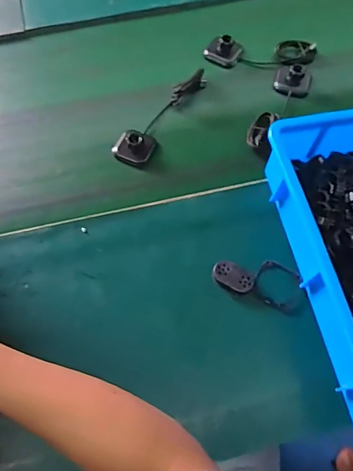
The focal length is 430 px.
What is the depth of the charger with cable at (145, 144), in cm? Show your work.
Endpoints: (201, 68), (126, 164)
Actual size ~ 19.8 cm
Size in the image = sqrt((201 - 126)**2 + (164 - 68)**2) = 122 px
Distance from the camera = focal length * actual size / size in the image = 430 * 19.8 / 122 = 69.8 cm
